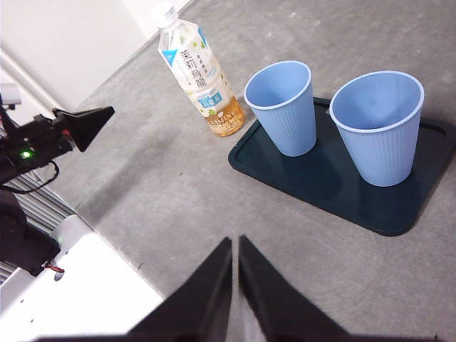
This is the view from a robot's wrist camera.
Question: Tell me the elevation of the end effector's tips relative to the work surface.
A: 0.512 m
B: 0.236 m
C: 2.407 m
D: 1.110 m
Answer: B

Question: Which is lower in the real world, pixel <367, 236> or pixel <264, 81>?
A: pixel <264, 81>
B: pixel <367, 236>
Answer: B

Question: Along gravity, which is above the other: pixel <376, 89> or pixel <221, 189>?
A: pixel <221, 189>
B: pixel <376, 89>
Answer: B

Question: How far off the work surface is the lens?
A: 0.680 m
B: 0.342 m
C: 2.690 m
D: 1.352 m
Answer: B

